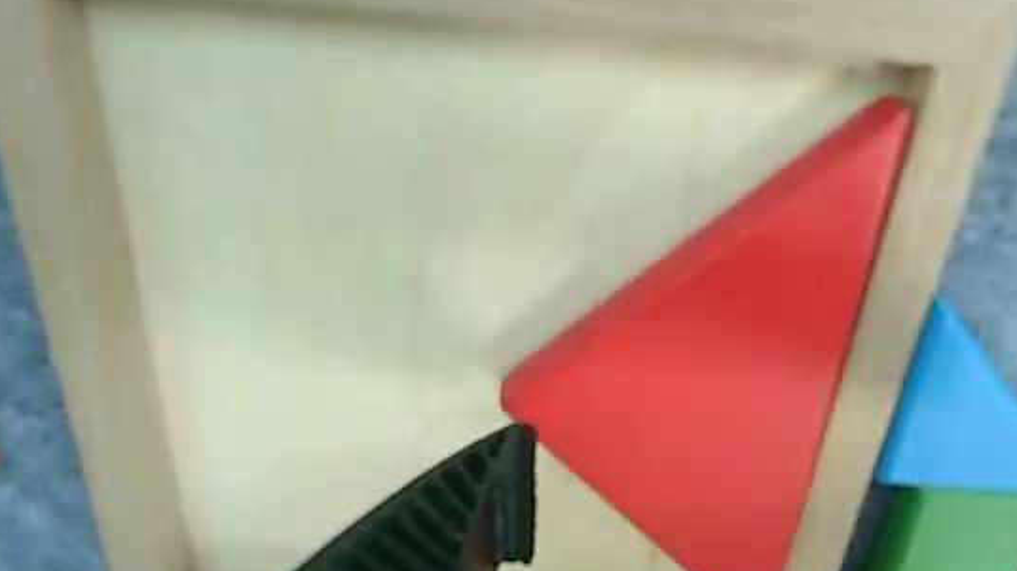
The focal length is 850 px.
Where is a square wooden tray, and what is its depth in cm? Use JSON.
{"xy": [331, 156], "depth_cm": 11.3}
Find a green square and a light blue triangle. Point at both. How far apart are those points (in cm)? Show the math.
Green square: at (951, 556), depth ≈ 14.4 cm
Light blue triangle: at (962, 433), depth ≈ 13.1 cm
Offset across the image ≈ 2.3 cm
Depth offset = 14.4 - 13.1 = 1.3 cm
Distance = √(offset across the image² + depth offset²) = √(2.3² + 1.3²) = 2.6 cm
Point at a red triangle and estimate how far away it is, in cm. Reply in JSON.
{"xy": [685, 395], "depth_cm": 12.4}
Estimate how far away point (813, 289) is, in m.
0.117
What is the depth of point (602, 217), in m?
0.118
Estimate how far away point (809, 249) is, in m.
0.114
